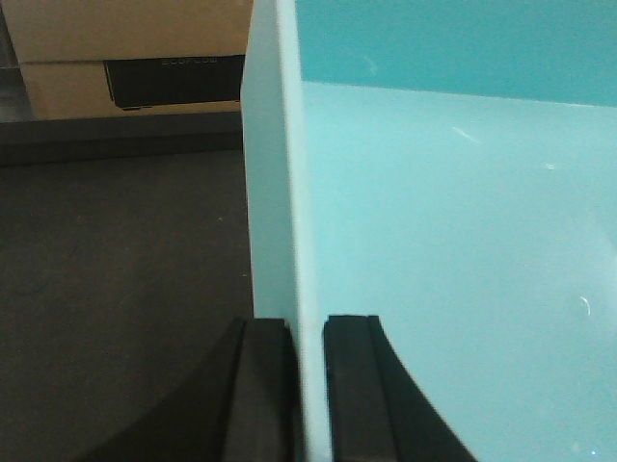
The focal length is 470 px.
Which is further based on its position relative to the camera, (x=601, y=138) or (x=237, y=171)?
(x=237, y=171)

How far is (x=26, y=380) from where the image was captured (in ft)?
1.673

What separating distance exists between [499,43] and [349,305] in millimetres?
142

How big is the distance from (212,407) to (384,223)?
15.5 cm

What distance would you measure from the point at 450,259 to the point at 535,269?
0.044 m

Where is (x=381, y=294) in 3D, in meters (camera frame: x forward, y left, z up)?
(0.206, -0.037, -0.036)

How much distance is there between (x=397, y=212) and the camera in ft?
0.724

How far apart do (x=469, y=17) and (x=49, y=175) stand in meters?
0.747

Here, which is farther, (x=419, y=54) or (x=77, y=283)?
(x=77, y=283)

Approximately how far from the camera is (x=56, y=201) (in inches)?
29.05

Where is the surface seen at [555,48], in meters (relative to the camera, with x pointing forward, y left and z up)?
(0.234, -0.127, 0.079)

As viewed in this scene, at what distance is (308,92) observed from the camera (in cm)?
23.4

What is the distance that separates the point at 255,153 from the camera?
0.182 meters

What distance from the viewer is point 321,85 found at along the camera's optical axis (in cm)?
23.6

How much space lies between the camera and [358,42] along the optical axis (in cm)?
21.6

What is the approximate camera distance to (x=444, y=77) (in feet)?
0.778

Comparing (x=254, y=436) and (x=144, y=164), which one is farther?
(x=144, y=164)

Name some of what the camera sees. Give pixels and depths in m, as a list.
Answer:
- pale cyan smooth-walled plastic bin [434, 242]: 0.220 m
